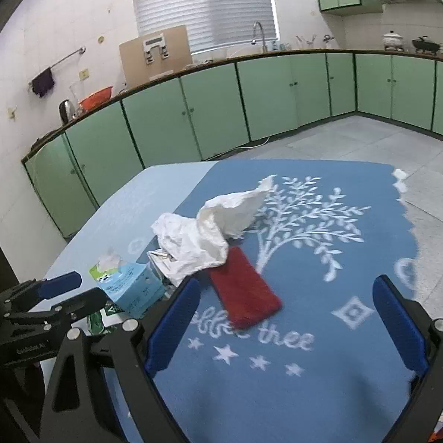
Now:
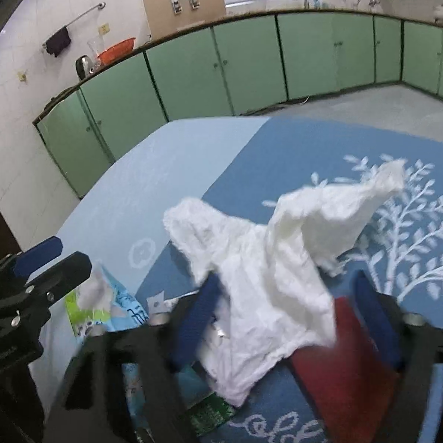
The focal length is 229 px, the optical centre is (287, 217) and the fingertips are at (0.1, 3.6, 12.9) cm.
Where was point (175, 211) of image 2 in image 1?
[157, 220]
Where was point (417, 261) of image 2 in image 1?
[289, 230]
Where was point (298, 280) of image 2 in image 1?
[210, 235]
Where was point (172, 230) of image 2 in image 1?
[154, 227]
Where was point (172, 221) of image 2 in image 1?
[155, 224]
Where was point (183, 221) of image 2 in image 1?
[160, 222]
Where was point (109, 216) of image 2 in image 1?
[111, 229]
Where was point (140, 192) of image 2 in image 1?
[132, 213]
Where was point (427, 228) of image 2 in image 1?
[301, 213]
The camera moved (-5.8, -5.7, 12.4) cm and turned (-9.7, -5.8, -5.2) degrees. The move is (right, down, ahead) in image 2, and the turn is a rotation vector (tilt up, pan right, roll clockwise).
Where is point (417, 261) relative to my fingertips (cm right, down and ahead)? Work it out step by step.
In image 1: (289, 230)
Lens distortion: too large to triangulate
Depth ≈ 13.5 cm
Right of the camera ≈ 8.8 cm
Down from the camera ≈ 3.0 cm
From the fingertips = (right, down, depth) - fingertips = (8.8, 3.0, 13.5) - (0.1, 3.6, 12.9) = (8.7, -0.6, 0.6) cm
Would the fingertips close on that exact spot? no
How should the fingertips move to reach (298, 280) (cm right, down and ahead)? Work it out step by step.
In image 1: (210, 235)
Lens distortion: small
With the camera's turn undone = (210, 235) rotated by (9.7, 5.8, 5.2) degrees = (235, 190)
Parallax in y = 190 - 280 = -90 px
Pixels from centre = 190 - 217 = -27 px
Depth = (focal length * move down - pixels from centre * move ahead) / parallax = (229 * (-5.7) - (-27) * 12.4) / (-90) = (-1305.3 - (-334.8)) / (-90) = -970.5 / (-90) = 10.8 cm
Right of the camera ≈ 0.6 cm
Down from the camera ≈ 3.1 cm
From the fingertips = (right, down, depth) - fingertips = (0.6, 3.1, 10.8) - (0.1, 3.6, 12.9) = (0.5, -0.5, -2.1) cm
Would the fingertips close on that exact spot? maybe
